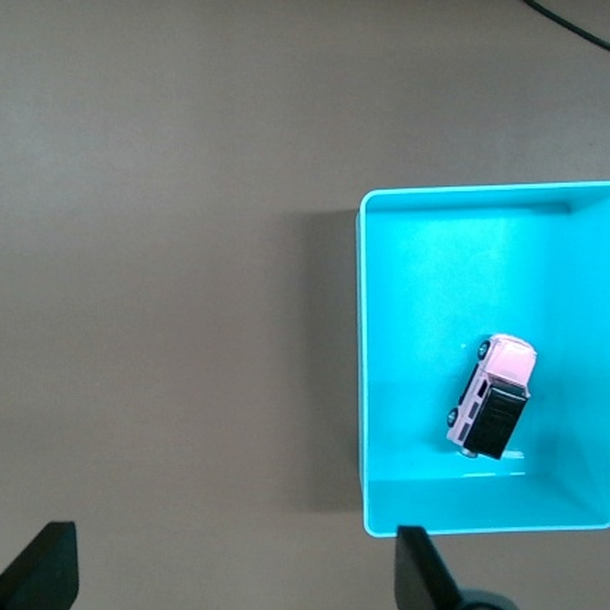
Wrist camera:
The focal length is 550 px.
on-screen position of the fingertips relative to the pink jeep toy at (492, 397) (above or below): below
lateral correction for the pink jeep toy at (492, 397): right
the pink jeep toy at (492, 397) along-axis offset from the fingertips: 14.7 in
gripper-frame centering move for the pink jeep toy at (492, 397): right 9.0 in and down 1.6 in
